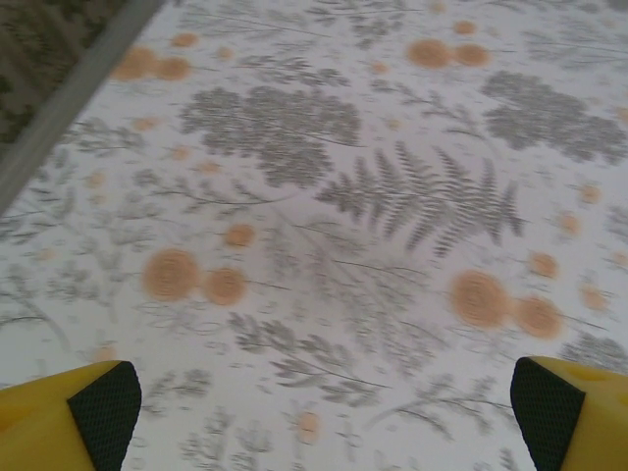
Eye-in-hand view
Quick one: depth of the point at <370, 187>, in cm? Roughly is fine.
The camera is 30 centimeters from the point at <370, 187>.
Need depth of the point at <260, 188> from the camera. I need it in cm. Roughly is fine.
Maybe 30 centimeters.
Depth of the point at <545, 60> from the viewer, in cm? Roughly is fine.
It's about 36 centimeters away.
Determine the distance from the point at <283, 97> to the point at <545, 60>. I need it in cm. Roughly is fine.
Roughly 25 centimeters in a straight line.
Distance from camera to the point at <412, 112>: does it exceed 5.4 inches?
yep
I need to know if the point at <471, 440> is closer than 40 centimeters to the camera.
yep
